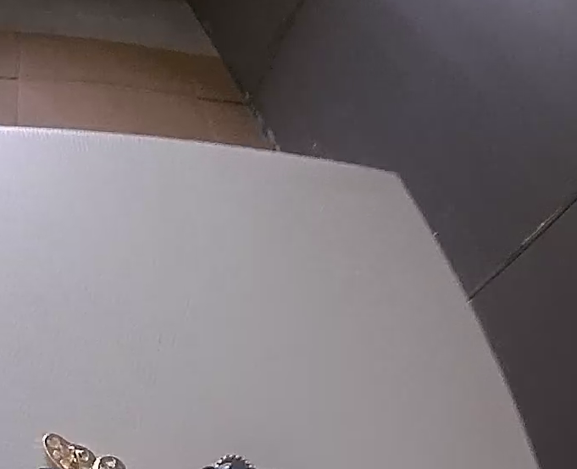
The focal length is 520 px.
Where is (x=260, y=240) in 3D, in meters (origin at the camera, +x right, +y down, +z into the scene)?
(-0.015, 0.003, 0.279)

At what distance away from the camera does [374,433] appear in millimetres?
230

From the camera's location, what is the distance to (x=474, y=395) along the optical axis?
0.28 meters

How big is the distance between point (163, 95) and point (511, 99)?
78.9 centimetres

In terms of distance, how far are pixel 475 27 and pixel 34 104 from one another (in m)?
0.84

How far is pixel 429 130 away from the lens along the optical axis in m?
0.83

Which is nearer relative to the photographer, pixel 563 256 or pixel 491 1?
pixel 563 256

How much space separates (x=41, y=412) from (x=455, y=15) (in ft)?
2.75

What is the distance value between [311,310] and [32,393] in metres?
0.14

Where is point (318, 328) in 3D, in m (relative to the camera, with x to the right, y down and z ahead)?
(0.015, 0.046, 0.257)

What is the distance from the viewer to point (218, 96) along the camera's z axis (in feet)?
4.23

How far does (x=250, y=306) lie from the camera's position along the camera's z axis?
244 mm

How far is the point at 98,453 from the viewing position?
16.2 centimetres

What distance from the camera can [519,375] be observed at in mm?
650

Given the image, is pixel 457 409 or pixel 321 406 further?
pixel 457 409

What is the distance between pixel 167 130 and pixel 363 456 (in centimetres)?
97.2

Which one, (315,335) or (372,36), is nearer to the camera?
(315,335)

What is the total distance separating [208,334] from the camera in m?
0.22

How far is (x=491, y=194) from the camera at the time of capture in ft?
2.38

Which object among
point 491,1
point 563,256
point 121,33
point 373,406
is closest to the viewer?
point 373,406

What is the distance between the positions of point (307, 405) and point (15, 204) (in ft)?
0.53

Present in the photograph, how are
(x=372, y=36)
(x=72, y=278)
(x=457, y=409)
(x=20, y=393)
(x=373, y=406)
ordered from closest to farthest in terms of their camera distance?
(x=20, y=393) → (x=72, y=278) → (x=373, y=406) → (x=457, y=409) → (x=372, y=36)

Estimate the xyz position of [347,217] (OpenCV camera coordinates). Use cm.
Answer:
(3.8, -1.1, 33.2)
